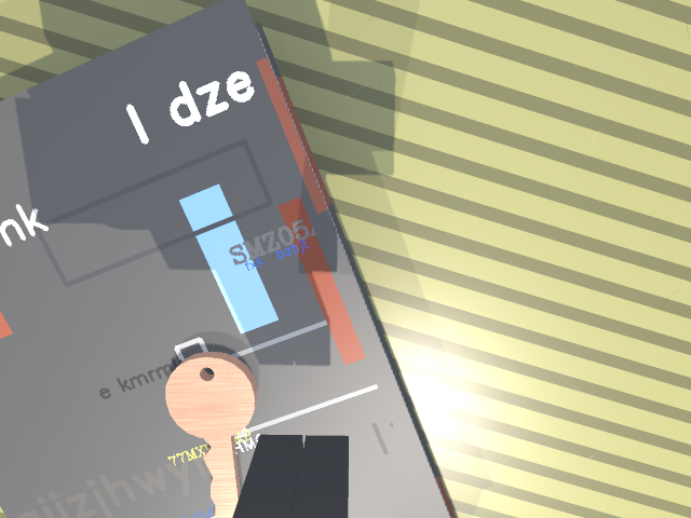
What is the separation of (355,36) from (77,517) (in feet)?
0.544

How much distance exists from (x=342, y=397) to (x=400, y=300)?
35mm

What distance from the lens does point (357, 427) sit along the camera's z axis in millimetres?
119

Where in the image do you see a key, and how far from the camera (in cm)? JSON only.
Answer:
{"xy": [215, 416], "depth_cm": 11.5}

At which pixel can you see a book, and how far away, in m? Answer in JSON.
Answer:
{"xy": [175, 264], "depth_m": 0.110}

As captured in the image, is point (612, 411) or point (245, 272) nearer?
point (245, 272)

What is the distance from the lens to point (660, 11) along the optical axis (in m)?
0.114

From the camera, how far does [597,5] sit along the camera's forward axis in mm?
114

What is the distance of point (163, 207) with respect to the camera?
10.7cm

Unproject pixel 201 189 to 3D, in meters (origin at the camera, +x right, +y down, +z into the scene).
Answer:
(-0.037, -0.018, 0.106)

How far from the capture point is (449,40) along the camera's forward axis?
11.6cm

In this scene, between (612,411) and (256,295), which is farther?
(612,411)

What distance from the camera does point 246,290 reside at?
0.111 meters

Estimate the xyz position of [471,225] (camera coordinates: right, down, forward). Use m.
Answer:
(0.038, -0.010, 0.127)

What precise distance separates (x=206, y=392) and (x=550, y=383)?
108 mm

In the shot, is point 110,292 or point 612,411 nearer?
point 110,292

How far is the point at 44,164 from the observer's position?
10.6 centimetres

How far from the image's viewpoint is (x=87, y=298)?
0.370 ft

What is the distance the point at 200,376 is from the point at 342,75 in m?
0.093
